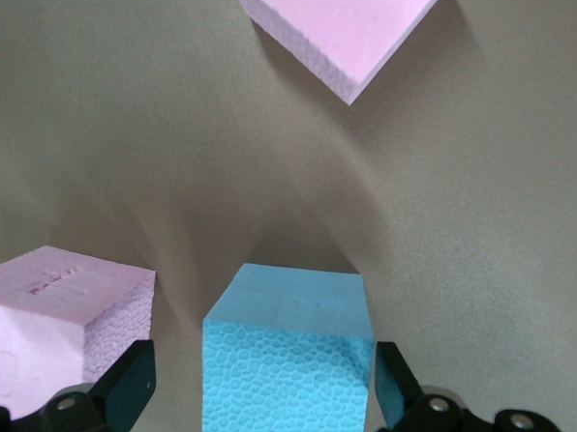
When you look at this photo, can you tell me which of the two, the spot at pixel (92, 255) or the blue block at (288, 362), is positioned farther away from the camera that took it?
spot at pixel (92, 255)

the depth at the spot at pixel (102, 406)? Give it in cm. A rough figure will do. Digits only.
11

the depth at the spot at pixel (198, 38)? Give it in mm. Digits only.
169

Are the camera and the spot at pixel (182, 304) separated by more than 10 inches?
No

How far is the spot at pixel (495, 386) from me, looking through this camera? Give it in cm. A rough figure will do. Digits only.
19

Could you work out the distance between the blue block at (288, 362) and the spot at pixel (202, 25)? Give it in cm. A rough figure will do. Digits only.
15

